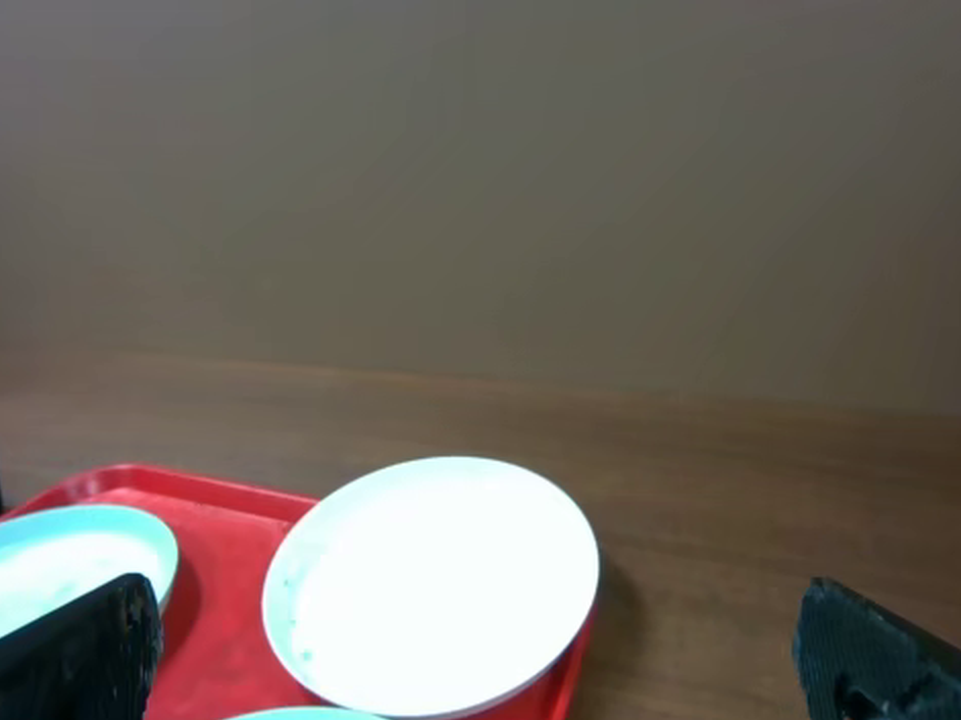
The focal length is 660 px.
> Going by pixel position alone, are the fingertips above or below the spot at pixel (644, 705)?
above
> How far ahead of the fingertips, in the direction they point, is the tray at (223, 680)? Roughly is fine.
17 centimetres
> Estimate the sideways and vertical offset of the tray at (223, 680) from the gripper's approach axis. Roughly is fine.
left: 13 centimetres, down: 22 centimetres
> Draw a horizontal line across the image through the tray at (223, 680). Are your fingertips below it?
no
